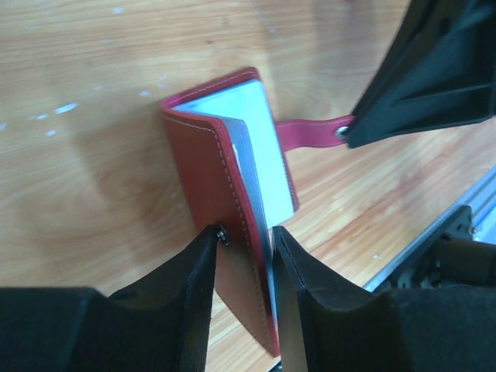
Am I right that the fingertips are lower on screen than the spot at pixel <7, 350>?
No.

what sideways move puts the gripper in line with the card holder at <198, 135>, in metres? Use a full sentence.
To be in line with the card holder at <198, 135>, the fingertips should slide 0.020 m left.

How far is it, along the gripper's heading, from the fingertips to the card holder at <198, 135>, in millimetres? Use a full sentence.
In the pointing direction, the distance still to close between the jaws and the card holder at <198, 135> is 23 mm.

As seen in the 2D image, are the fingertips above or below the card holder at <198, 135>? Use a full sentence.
In the 2D image, the fingertips are below the card holder at <198, 135>.

